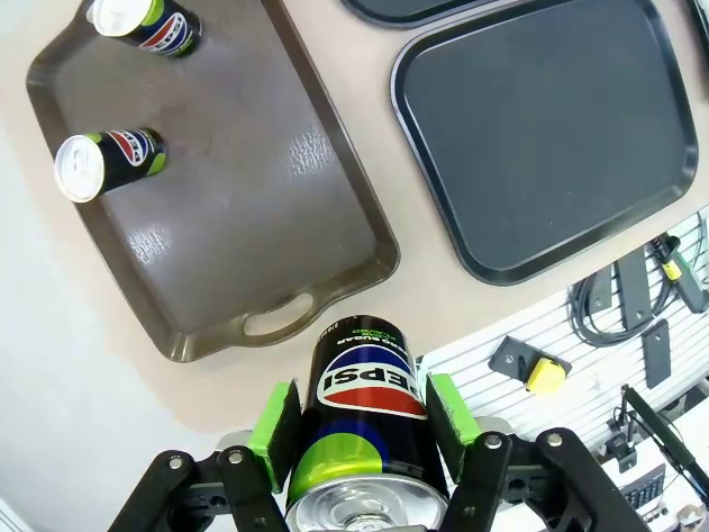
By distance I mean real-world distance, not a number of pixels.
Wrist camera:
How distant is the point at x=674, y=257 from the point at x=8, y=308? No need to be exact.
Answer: 1044 mm
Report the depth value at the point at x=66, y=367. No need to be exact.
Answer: 501 mm
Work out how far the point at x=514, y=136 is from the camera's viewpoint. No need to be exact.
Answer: 362 mm
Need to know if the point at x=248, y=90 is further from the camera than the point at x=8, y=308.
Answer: No
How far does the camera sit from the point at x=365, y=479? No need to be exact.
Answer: 94 mm
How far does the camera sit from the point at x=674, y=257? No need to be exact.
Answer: 525 mm
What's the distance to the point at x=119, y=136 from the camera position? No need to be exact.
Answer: 283 mm
